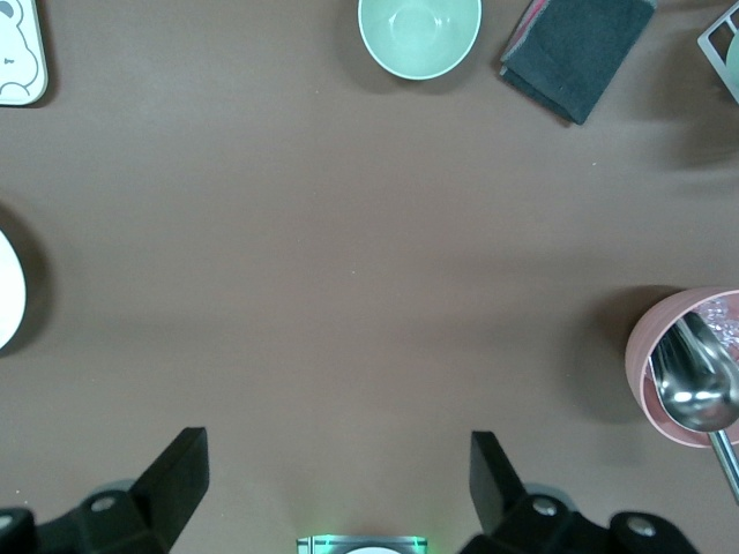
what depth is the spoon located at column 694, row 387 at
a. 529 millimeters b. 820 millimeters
a

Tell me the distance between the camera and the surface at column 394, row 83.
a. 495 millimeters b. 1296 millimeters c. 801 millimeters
a

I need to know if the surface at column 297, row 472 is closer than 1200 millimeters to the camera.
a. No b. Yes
b

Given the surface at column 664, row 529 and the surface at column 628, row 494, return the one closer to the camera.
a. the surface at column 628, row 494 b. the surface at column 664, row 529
b

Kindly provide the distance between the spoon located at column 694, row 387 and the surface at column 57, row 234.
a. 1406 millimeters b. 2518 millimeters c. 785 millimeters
c

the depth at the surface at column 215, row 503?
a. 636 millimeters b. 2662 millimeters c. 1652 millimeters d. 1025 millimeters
a

